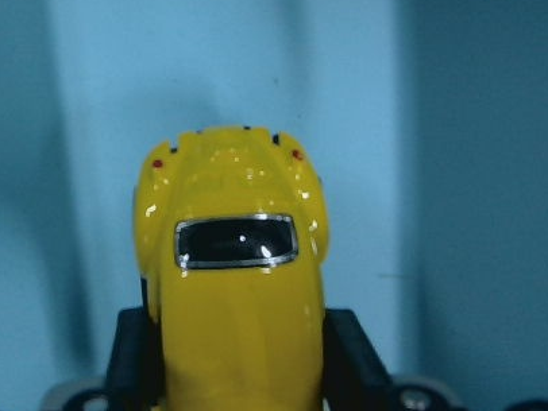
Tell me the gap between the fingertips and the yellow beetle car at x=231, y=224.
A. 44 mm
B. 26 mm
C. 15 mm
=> A
